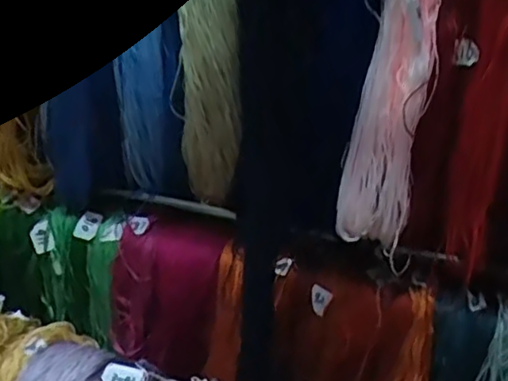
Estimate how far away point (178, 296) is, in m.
0.602
